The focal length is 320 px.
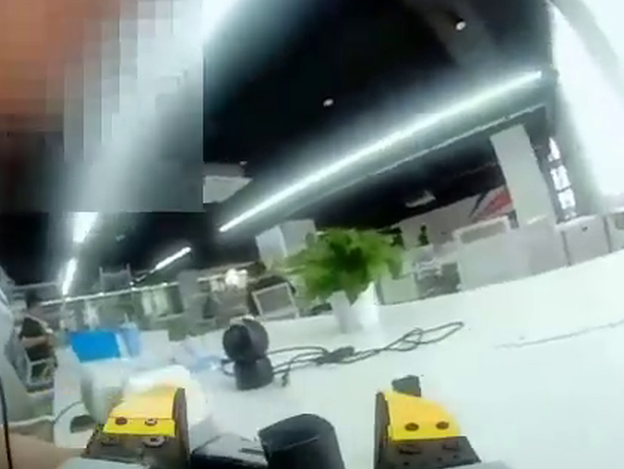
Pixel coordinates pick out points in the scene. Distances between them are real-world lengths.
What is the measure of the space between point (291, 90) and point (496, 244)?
240.7 cm

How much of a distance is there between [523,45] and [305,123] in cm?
276.6

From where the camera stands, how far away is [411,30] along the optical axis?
227.7 cm

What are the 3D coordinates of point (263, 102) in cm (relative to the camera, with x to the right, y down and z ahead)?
(-47.3, -133.3, 297.1)

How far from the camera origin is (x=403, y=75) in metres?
2.91

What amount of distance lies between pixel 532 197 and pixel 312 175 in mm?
3485

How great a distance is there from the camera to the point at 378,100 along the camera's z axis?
3.32 meters

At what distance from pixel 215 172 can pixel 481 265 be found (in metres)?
3.46

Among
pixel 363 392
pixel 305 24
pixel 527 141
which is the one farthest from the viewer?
pixel 527 141

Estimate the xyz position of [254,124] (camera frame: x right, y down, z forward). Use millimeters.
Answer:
(-623, -1219, 3324)

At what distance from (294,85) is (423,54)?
1317 millimetres

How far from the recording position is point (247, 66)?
2421mm

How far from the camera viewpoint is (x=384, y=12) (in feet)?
6.74

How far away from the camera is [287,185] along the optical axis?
4781 millimetres

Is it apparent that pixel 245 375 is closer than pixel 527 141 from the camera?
Yes

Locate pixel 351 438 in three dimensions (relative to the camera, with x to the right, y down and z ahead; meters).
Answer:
(0.046, 0.219, 0.290)

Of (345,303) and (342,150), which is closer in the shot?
(345,303)

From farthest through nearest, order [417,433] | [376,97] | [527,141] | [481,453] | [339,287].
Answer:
1. [527,141]
2. [376,97]
3. [339,287]
4. [481,453]
5. [417,433]

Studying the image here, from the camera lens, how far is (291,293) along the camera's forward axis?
12.732 ft

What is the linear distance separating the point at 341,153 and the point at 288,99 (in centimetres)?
148.4

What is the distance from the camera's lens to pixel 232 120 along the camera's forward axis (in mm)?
3136

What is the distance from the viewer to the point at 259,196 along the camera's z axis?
5005mm

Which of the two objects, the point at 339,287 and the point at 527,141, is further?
the point at 527,141
